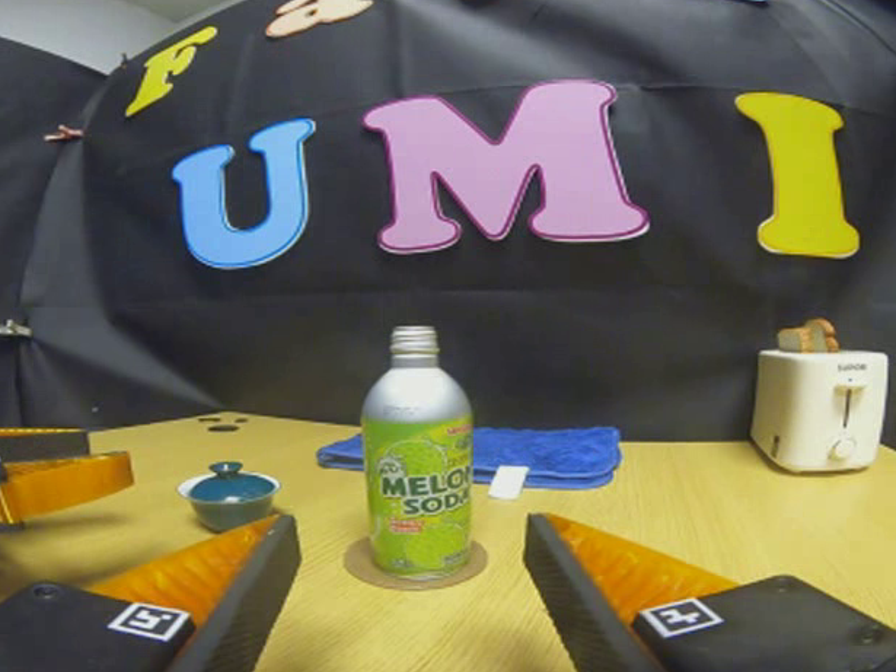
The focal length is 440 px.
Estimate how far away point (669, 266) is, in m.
0.48
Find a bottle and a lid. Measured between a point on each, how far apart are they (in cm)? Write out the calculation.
Bottle: pixel (415, 413), depth ≈ 23.4 cm
Lid: pixel (235, 486), depth ≈ 31.5 cm
Gap across the image ≈ 15.7 cm
Depth gap = 31.5 − 23.4 = 8.1 cm
Total distance = √(gap across the image² + depth gap²) = √(15.7² + 8.1²) = 17.7 cm
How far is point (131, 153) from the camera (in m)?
0.60
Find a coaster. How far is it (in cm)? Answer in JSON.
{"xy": [357, 559], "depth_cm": 28.4}
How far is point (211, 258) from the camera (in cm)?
67.0
